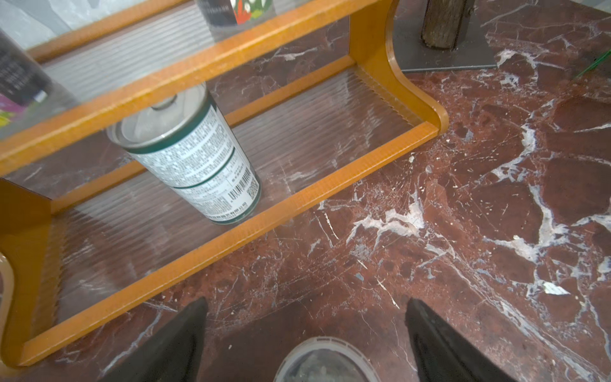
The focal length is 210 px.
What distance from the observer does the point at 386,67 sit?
0.921 ft

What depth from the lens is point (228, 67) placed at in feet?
0.446

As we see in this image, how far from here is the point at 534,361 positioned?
6.34 inches

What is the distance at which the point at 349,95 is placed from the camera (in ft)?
1.076

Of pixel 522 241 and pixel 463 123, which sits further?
pixel 463 123

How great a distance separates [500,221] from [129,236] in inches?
16.49

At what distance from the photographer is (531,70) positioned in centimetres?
29.8

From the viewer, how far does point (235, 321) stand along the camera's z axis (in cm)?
20.6

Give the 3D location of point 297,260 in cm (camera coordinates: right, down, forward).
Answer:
(-0.7, 6.9, 22.4)

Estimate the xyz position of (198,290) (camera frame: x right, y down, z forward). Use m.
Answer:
(-0.111, 0.099, 0.225)

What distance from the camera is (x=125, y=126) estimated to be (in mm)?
139

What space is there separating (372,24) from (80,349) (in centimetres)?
46.9

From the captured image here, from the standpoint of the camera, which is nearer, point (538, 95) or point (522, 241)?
point (522, 241)

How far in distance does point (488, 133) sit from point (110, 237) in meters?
0.489

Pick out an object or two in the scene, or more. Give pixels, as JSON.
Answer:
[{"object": "small clear plastic cup", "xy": [325, 362]}]

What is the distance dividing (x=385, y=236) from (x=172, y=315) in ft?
0.755

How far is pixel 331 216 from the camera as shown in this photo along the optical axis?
0.242m

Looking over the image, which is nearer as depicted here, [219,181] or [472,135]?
[219,181]
